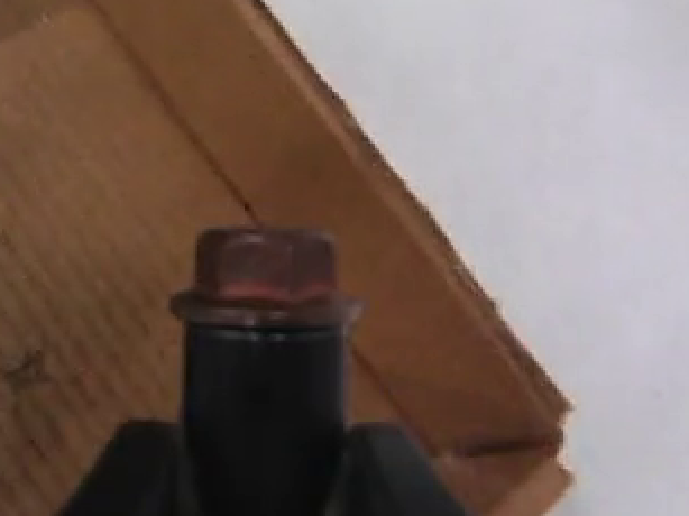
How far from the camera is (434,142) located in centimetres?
25.4

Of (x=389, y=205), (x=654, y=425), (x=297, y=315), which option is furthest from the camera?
(x=654, y=425)

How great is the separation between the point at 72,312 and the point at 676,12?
17.4 centimetres

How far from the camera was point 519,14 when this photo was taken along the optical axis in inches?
10.78

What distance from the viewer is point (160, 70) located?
226 mm

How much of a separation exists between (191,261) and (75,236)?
0.079 feet

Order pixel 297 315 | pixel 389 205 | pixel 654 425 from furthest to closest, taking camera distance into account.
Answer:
1. pixel 654 425
2. pixel 389 205
3. pixel 297 315

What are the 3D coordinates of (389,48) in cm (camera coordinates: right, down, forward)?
(1.0, -4.9, 25.8)

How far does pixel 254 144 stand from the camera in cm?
21.6

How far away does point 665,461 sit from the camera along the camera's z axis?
0.247m

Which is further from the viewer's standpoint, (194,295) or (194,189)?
(194,189)

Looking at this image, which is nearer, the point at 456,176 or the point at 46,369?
the point at 46,369

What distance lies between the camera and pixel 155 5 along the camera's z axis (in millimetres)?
217

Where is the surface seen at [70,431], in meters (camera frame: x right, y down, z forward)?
(-0.051, 0.032, 0.204)

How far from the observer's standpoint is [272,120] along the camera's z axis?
0.209 meters

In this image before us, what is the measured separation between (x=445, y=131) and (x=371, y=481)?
162 mm

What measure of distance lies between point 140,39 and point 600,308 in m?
0.117

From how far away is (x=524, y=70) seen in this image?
26.9cm

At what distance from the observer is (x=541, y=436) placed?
19.7 centimetres

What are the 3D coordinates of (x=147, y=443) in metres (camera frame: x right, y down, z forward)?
(-0.019, 0.018, 0.109)

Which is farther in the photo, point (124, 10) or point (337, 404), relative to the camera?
point (124, 10)

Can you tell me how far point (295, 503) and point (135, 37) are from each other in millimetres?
142

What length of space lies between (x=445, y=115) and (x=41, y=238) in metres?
0.098
